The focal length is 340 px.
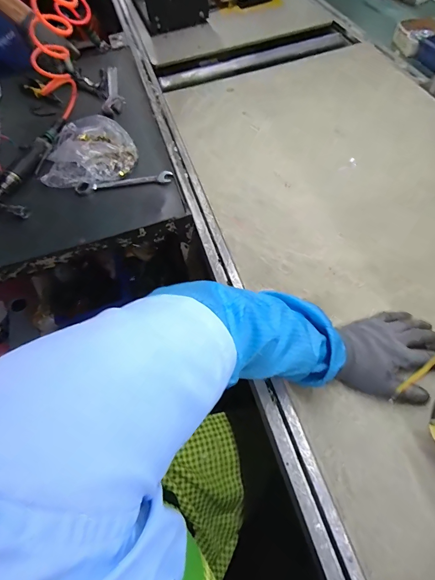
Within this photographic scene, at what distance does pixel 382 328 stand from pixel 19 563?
0.473 m

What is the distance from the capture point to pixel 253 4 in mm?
1106

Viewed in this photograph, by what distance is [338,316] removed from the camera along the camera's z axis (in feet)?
1.741

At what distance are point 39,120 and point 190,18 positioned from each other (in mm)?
600

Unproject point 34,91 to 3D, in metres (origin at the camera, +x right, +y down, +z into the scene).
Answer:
(-0.515, -0.561, 0.916)

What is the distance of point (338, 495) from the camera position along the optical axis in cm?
41.8

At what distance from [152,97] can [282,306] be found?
0.774m

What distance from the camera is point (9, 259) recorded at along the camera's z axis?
637 mm

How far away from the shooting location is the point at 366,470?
431mm

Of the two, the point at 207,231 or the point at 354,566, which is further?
the point at 207,231

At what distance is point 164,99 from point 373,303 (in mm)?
758

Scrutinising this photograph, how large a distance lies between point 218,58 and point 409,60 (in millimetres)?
542

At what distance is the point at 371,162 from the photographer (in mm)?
696

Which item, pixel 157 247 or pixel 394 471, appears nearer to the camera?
pixel 394 471

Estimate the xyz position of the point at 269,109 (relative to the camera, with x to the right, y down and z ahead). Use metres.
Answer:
(0.130, -0.451, 0.812)

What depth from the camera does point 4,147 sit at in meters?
0.756

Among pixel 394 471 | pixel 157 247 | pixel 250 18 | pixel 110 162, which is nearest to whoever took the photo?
pixel 394 471

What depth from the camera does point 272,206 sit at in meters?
0.649

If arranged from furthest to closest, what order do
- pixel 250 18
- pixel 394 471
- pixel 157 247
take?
pixel 250 18, pixel 157 247, pixel 394 471

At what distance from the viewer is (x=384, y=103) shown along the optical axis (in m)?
0.785

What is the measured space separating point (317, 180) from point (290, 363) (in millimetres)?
442

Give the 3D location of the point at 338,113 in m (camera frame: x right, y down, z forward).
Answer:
(0.292, -0.426, 0.783)
